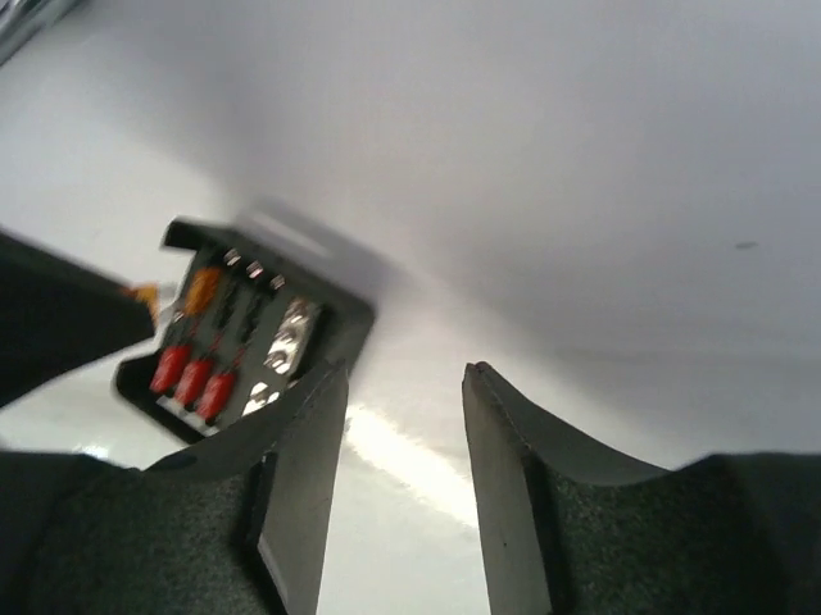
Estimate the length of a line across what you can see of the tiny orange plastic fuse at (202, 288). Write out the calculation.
Real size ≈ 2.1 cm
Edge pixels: (194, 314), (210, 267)
Size in the image = √((210 − 194)² + (314 − 267)²) = 50 px
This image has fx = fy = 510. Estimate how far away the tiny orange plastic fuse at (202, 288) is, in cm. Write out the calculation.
Distance from the camera = focal length × real size / size in the image = 510 × 2.1 / 50 = 21.4 cm
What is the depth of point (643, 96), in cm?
17.7
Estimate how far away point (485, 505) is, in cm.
11.3
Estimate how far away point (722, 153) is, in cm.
17.1
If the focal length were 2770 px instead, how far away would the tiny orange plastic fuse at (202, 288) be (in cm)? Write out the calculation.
Distance from the camera = focal length × real size / size in the image = 2770 × 2.1 / 50 = 116.3 cm
